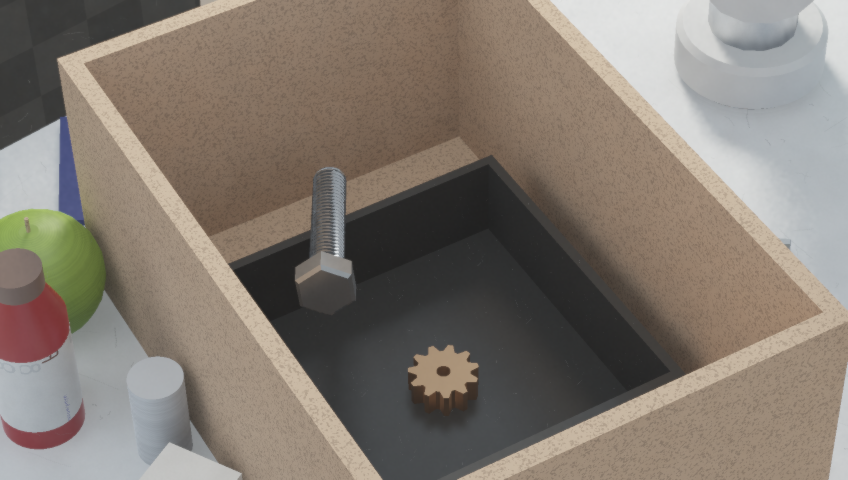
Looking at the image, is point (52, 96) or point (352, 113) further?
point (52, 96)

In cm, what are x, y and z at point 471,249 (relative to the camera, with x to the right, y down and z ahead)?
(2.9, 0.6, 144.0)

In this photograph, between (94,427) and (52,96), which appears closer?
(94,427)

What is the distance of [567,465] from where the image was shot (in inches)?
44.28

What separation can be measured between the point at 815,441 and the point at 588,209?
0.725ft

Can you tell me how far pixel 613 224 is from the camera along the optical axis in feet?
4.452

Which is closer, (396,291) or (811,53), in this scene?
(396,291)

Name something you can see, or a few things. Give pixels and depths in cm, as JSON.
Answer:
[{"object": "bin", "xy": [471, 298], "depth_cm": 141.2}, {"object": "bottle", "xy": [36, 357], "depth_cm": 129.1}]

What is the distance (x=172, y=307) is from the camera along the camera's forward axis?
4.251ft

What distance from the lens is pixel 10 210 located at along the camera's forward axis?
4.855 ft

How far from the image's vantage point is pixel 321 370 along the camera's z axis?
137.4 cm

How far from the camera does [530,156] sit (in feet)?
4.680

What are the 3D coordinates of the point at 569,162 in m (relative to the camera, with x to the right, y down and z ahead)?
(0.084, -0.045, 1.379)

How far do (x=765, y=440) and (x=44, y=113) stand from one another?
864 millimetres

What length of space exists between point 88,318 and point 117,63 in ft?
0.509

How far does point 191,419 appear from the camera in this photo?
135.3cm

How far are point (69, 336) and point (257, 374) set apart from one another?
6.40 inches

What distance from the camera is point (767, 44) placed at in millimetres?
1517
